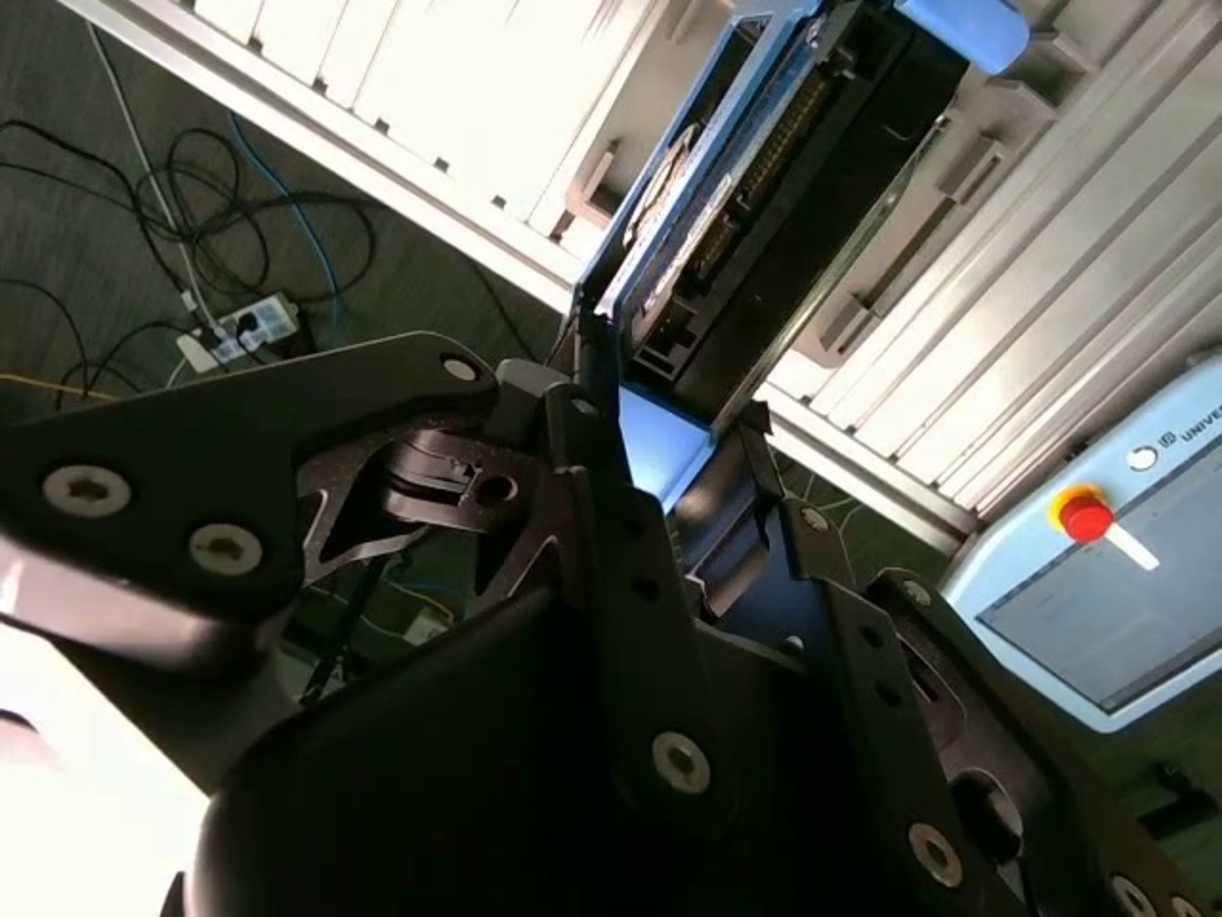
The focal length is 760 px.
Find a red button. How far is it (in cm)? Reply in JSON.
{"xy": [1089, 516], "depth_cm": 48.8}
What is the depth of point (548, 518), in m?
0.10
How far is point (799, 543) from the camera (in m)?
0.12
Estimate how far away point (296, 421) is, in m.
0.09
